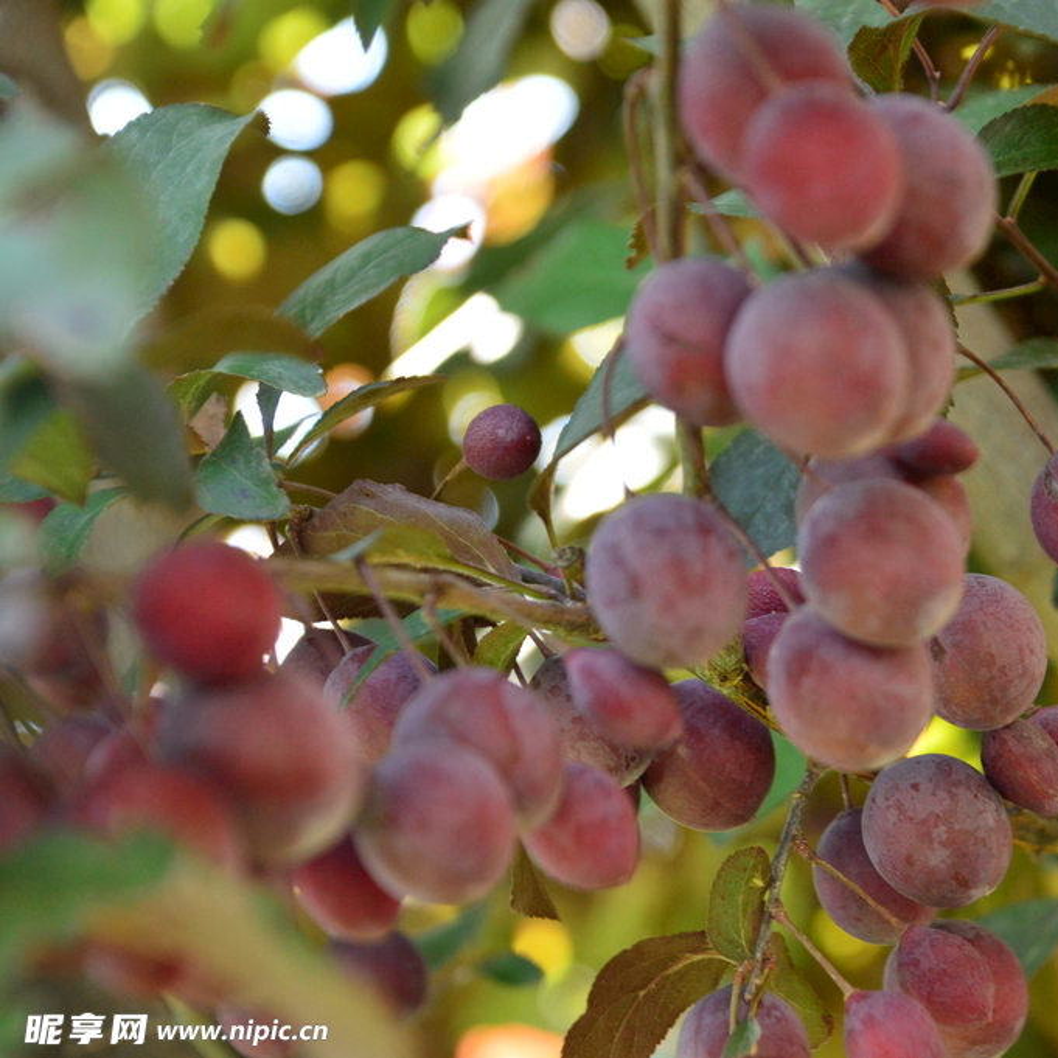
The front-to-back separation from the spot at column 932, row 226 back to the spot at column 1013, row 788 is seven centimetres.
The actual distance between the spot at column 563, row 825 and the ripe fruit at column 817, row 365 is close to seven centimetres.
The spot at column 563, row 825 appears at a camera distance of twenty-six centimetres.
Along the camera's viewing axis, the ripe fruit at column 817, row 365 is twenty-four centimetres out.
